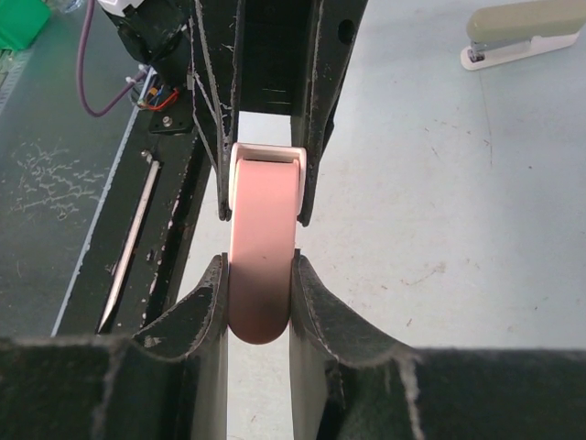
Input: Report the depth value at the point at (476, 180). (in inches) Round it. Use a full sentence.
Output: Along the camera's viewing axis, the point at (476, 180) is 15 inches out.
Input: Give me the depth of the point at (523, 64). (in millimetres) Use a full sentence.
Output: From the lens, the point at (523, 64) is about 422 millimetres away.
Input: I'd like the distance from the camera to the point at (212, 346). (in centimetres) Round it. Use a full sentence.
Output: Along the camera's viewing axis, the point at (212, 346) is 8 centimetres out.
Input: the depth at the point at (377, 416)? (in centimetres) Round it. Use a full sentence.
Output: Looking through the camera, the point at (377, 416) is about 5 centimetres away.
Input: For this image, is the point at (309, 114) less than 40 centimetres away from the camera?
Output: Yep.
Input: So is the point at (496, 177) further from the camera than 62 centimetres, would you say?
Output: Nope.
